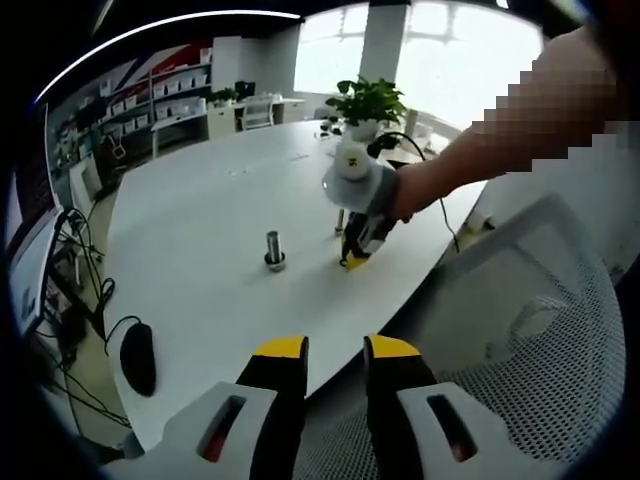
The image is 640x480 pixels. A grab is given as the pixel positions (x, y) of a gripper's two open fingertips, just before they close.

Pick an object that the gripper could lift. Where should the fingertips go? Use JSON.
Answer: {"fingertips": [[256, 251], [292, 247]]}

